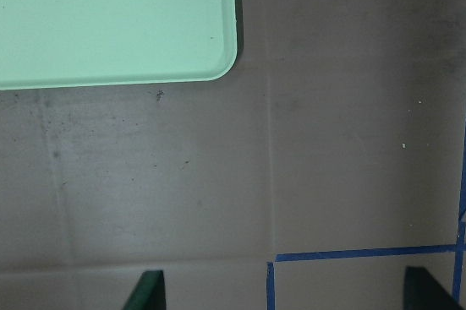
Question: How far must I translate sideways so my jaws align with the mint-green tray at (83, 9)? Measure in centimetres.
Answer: left: 19.1cm

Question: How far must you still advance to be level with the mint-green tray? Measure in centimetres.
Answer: 26.5cm

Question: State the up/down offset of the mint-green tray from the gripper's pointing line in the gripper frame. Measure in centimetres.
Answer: up: 16.5cm

